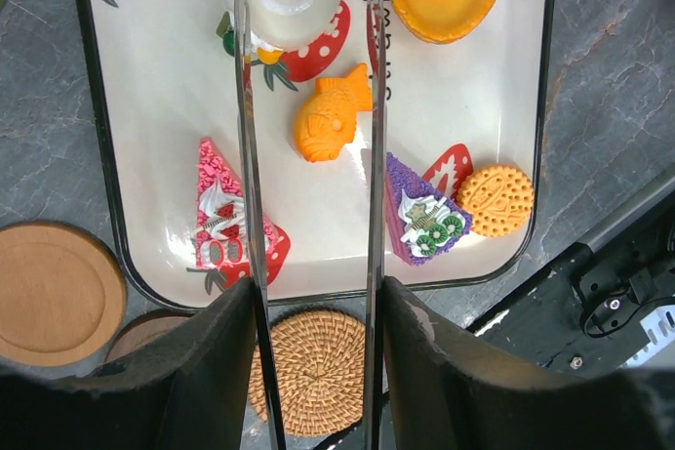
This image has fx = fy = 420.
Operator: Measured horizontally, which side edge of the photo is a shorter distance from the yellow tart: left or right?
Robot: right
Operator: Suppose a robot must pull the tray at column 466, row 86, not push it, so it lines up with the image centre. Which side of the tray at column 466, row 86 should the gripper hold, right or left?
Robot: left
